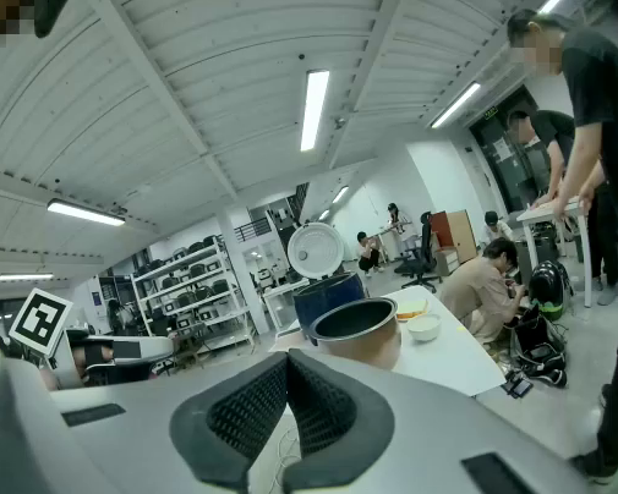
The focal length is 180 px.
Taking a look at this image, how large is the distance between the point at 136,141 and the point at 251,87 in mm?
1359

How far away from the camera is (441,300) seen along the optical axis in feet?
3.930

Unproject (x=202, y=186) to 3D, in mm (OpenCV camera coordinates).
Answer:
(-1818, -1081, 2834)

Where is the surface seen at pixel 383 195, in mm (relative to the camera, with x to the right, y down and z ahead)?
(1761, -1225, 4212)

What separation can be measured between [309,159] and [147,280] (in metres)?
4.146

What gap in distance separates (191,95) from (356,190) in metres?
4.375

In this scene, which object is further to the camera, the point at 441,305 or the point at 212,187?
the point at 212,187

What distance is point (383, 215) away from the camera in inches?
175.18

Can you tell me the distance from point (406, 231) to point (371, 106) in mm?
2441

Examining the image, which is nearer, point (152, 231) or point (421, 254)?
point (421, 254)

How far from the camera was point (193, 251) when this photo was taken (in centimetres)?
302.5

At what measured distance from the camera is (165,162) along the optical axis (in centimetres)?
188.3

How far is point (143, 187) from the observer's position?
179.9 centimetres

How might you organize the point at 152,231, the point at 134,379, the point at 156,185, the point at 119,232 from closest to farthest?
the point at 134,379
the point at 156,185
the point at 119,232
the point at 152,231

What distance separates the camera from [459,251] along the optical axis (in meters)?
2.732

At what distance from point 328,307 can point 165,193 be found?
3.227 m

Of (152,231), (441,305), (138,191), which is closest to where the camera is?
(441,305)

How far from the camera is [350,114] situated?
2.218m

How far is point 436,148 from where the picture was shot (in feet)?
10.398

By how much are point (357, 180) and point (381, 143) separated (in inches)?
51.66

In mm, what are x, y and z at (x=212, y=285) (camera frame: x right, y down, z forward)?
(-1682, 668, 2920)

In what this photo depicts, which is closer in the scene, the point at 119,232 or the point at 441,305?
the point at 441,305

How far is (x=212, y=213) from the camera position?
3448mm
